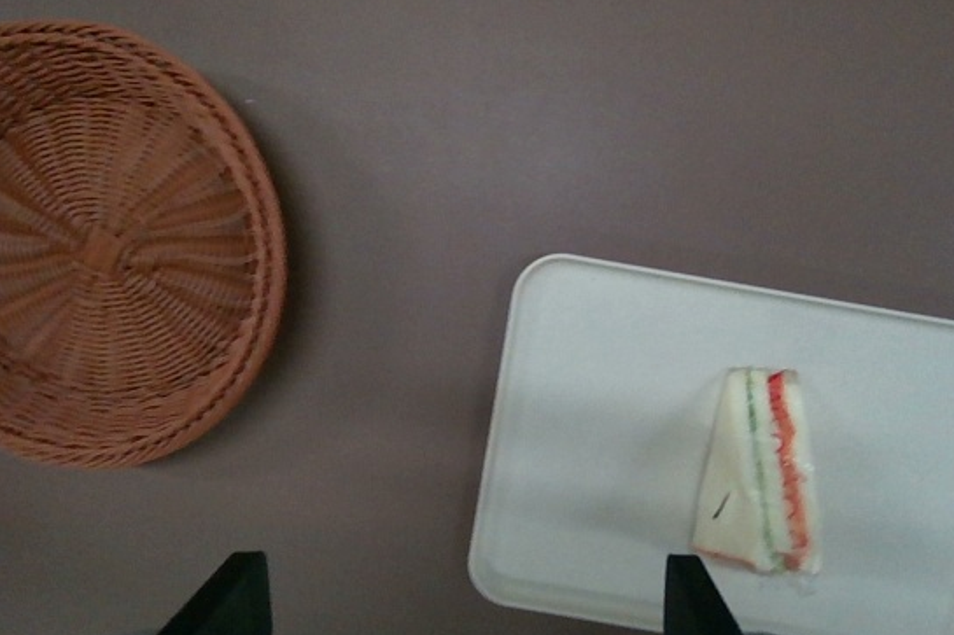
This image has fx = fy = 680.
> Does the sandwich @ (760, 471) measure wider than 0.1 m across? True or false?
False.
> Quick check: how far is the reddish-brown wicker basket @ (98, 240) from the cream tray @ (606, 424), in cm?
Around 38.9 cm.
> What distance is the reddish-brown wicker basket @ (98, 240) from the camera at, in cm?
Around 48.2 cm.
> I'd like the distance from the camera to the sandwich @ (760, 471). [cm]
Around 44.1 cm.
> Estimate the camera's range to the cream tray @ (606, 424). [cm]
Around 50.1 cm.
